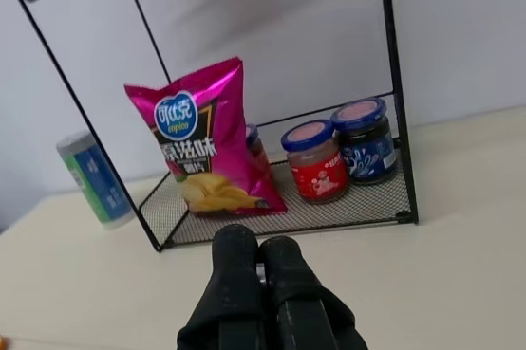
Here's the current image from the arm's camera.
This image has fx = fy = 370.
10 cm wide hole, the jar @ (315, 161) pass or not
yes

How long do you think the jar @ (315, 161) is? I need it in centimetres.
The real-world length of the jar @ (315, 161) comes to approximately 9.3 cm.

